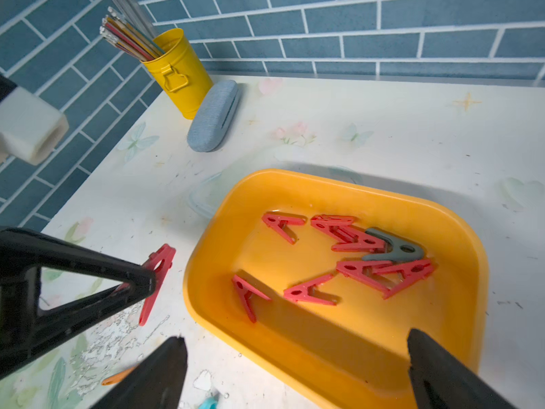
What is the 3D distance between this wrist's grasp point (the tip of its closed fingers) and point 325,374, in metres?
0.14

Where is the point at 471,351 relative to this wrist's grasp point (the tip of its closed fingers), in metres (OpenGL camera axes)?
(0.118, -0.033, -0.040)

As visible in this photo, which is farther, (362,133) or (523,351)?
(362,133)

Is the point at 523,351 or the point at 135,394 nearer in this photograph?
the point at 135,394

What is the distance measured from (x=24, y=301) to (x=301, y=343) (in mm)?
205

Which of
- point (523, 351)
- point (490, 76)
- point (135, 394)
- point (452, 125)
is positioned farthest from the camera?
point (490, 76)

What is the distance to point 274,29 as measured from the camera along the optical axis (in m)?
0.45

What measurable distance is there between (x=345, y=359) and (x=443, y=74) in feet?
1.36

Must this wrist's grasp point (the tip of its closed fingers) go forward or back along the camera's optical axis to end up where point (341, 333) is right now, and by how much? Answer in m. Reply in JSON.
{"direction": "forward", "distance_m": 0.127}

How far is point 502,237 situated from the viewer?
0.690 ft

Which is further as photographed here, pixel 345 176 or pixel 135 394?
pixel 345 176

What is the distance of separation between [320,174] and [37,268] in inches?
11.18

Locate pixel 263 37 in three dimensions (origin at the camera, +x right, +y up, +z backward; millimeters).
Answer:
(-16, 311, -473)

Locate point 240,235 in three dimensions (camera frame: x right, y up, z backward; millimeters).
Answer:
(-39, -38, -297)

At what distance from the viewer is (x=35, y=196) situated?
0.53 m

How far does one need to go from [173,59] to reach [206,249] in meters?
0.33

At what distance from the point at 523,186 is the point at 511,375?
0.18 m

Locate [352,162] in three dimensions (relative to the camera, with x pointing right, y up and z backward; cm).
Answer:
(11.3, 5.4, -31.6)

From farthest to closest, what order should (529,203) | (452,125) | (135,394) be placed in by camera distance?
1. (452,125)
2. (529,203)
3. (135,394)

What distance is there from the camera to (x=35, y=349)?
118 mm

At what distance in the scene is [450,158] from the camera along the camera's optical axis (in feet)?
0.88

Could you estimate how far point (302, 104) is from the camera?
412 mm

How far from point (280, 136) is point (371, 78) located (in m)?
0.18

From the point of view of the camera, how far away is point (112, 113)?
23.76 inches

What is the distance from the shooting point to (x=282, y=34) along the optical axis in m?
0.45

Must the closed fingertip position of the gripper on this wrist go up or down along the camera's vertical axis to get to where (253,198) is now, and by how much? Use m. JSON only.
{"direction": "up", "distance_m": 0.060}

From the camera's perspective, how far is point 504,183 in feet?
0.77
